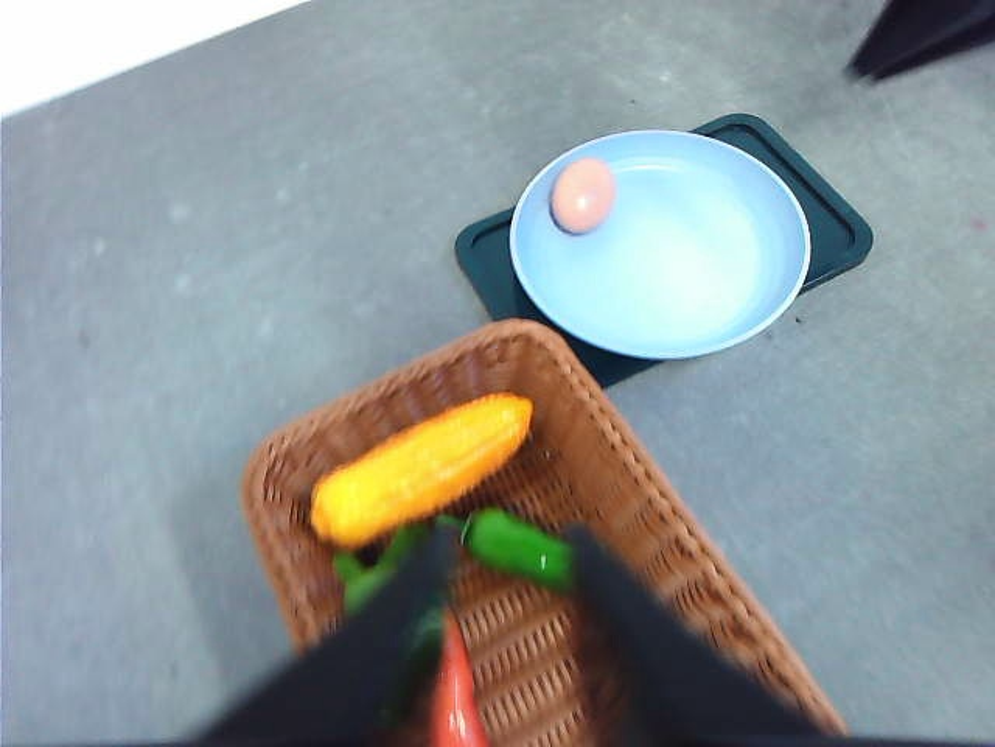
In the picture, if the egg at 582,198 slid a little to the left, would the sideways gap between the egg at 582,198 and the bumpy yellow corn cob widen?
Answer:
no
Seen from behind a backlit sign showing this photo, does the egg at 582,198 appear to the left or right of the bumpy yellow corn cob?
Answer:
left
